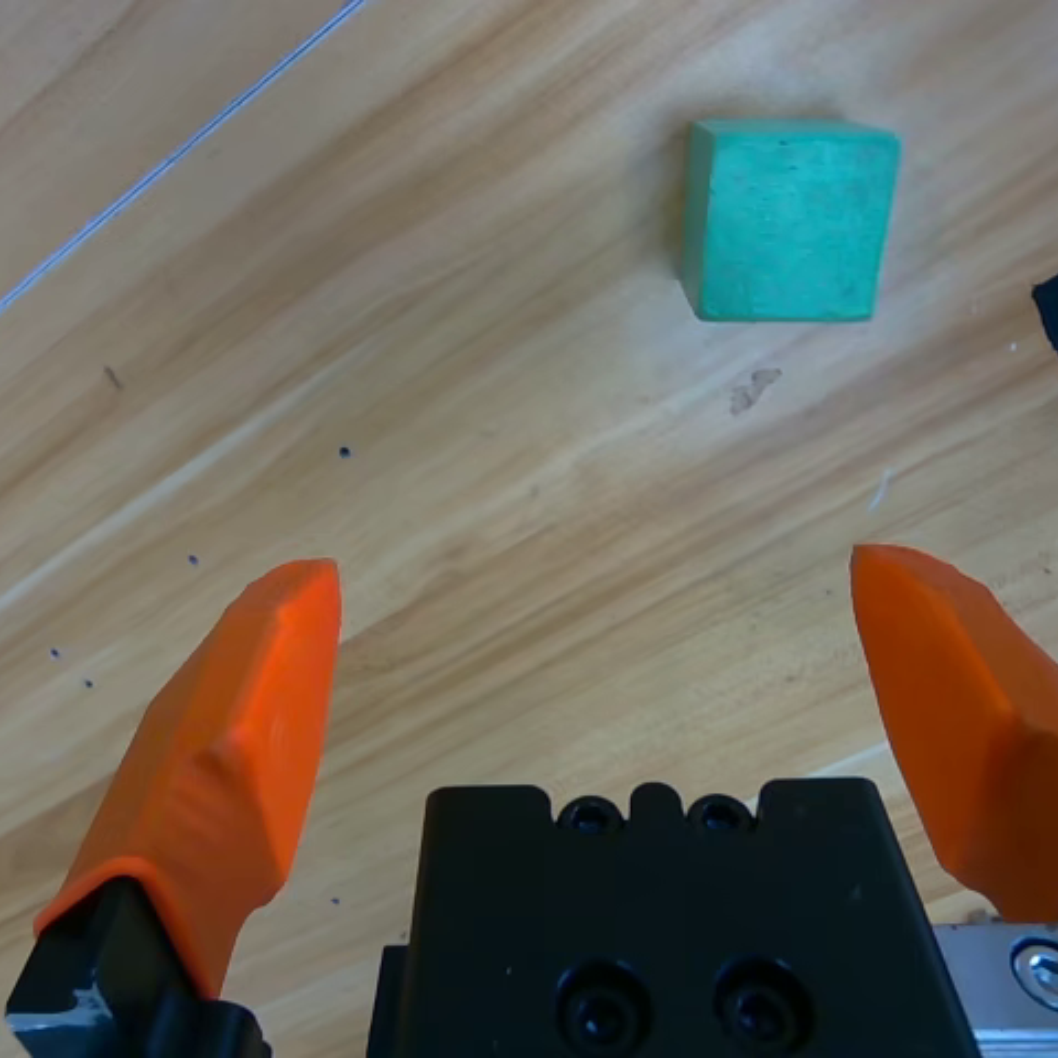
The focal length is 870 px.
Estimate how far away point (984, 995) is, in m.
0.07
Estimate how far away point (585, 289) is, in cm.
23.8
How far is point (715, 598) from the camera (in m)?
0.28
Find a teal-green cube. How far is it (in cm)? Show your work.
Location: (787, 197)
Edge pixels: (789, 320), (794, 122)
Size in pixels = √((794 − 789)² + (320 − 122)²) = 198 px
Real size ≈ 4.2 cm
Depth = focal length × real size / size in pixels = 870 × 4.2 / 198 = 18.5 cm
